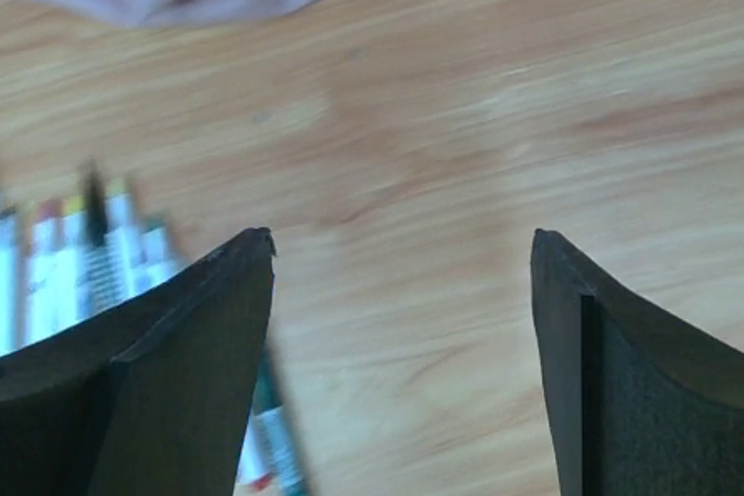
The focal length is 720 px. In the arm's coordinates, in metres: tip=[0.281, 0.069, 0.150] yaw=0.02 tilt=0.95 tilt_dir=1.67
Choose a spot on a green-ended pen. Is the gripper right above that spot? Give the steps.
Green-ended pen: at (276, 438)
Going straight down, the gripper lands at: (450, 235)
Gap right in the image ~ -0.068 m
Gap up in the image ~ -0.080 m
Image right, in the arm's axes = (cos(yaw), sin(yaw)) = (cos(0.02), sin(0.02)) = (1.000, 0.020)
Image up, in the arm's axes = (-sin(yaw), cos(yaw)) = (-0.020, 1.000)
Move = gap right * image right + gap up * image up = -0.068 * (1.000, 0.020) + (-0.080) * (-0.020, 1.000) = (-0.066, -0.081) m
New position = tip + move = (0.281, 0.069) + (-0.066, -0.081) = (0.215, -0.012) m
Distance to move = sqrt((-0.066)**2 + (-0.081)**2) = 0.104 m
Lined up (within 0.02 m)? 0.104 >= 0.02, so no
